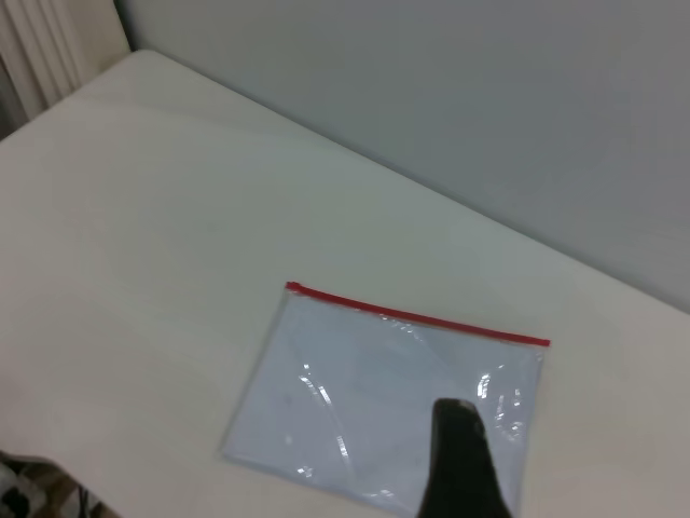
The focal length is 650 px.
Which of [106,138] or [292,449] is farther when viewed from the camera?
[106,138]

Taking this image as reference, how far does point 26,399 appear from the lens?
74.6 centimetres

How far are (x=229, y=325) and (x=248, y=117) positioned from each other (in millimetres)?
373

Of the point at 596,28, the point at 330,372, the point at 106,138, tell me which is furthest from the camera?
the point at 106,138

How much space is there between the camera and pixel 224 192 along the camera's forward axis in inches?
36.35

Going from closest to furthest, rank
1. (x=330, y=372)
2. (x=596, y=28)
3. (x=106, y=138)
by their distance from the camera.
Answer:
(x=596, y=28) → (x=330, y=372) → (x=106, y=138)

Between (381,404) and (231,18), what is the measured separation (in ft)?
1.835

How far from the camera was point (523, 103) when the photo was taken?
27.66 inches

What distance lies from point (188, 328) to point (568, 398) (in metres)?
0.446

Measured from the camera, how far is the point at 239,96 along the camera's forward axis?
1.044 m

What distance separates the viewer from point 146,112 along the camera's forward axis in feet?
3.361

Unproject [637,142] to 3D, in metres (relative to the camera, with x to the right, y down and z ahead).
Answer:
(0.295, -0.120, 0.654)

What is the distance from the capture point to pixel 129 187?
36.79 inches

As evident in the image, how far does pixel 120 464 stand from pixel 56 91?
0.641m

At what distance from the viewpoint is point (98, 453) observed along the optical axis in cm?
70.7

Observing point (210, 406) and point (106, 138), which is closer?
point (210, 406)

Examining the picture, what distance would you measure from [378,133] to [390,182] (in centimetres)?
7.3

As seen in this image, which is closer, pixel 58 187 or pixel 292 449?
pixel 292 449

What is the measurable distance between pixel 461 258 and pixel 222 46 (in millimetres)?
473

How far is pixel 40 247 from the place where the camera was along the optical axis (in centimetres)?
87.4

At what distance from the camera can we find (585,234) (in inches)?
31.64

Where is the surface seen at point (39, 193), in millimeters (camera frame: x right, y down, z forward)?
(-422, -100, 931)

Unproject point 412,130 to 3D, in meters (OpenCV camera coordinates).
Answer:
(0.095, -0.174, 0.848)
